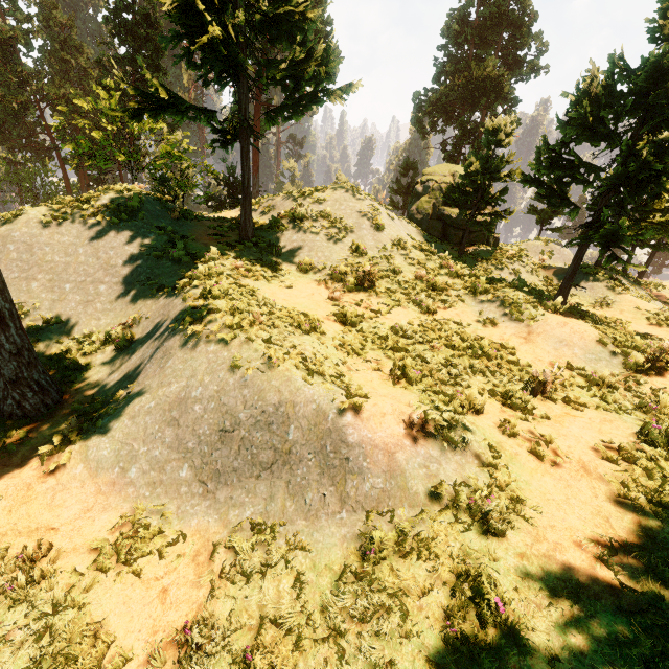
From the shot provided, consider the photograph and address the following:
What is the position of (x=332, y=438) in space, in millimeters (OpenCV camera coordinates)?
(-25, 1643, 5285)

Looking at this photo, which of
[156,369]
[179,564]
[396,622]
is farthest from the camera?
[156,369]

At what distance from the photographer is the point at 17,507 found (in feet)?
17.5

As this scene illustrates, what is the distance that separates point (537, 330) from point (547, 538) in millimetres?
6785

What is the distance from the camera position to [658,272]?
228ft

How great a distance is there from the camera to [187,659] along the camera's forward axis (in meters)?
3.91

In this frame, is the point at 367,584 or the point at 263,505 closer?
the point at 367,584

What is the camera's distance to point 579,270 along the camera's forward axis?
16.7 m

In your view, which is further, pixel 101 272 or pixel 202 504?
pixel 101 272

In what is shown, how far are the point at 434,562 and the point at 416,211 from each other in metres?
18.3

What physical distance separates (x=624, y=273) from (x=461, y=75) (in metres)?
20.9

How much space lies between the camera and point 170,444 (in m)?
5.99

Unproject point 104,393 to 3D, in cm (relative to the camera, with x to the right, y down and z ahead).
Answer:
(-543, 139, 789)

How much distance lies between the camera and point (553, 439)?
19.4 feet

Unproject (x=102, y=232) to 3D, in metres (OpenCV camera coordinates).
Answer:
(-7.44, -3.28, 10.75)

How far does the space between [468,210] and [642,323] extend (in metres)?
9.66

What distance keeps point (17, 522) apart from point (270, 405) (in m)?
4.23

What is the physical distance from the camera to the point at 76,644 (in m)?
4.06

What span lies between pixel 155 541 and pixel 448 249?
57.3 ft

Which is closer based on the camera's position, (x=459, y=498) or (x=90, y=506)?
(x=459, y=498)

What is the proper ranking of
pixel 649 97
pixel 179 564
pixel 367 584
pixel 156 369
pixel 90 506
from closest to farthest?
pixel 367 584
pixel 179 564
pixel 90 506
pixel 156 369
pixel 649 97

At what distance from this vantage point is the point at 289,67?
988cm

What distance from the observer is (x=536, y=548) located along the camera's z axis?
14.5 ft
